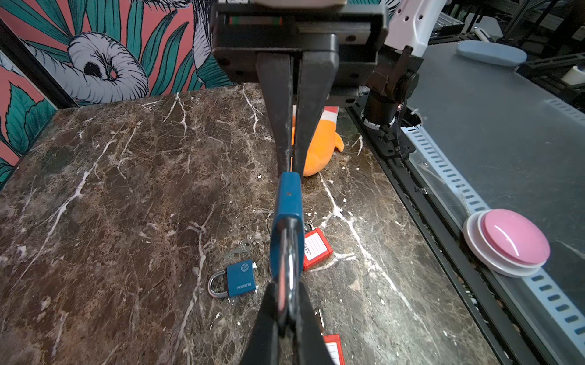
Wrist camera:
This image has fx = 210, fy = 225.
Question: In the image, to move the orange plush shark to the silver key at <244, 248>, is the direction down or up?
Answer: down

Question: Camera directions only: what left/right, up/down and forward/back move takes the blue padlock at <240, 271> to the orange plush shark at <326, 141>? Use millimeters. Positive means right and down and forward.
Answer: +131, -178, +87

